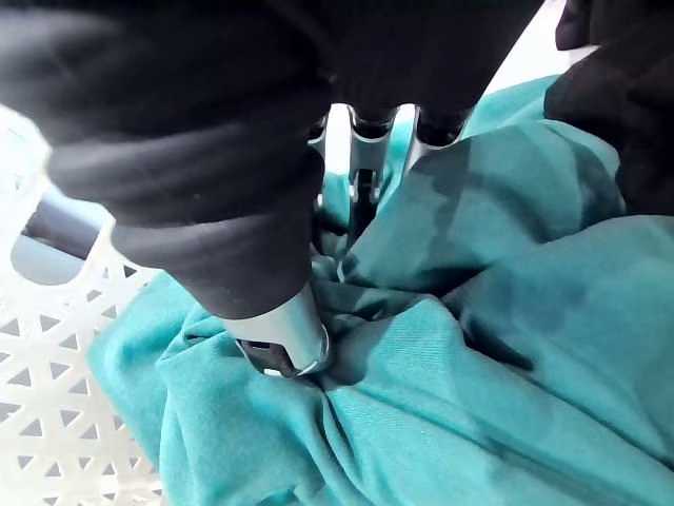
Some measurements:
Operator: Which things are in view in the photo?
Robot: A robotic hand with a black covering and silver fingers, a teal cloth, some dark material and a white perforated basket are in view.
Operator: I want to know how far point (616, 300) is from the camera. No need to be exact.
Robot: about 3 in
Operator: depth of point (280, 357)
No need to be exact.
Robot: about 3 in
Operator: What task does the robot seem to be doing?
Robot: It seems to be grasping a piece of fabric in a laundry basket.
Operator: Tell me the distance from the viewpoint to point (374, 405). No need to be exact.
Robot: about 3 in
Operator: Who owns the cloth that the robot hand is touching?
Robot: The photo can't tell who owns the cloth.
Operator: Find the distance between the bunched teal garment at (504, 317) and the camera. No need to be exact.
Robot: about 3 in
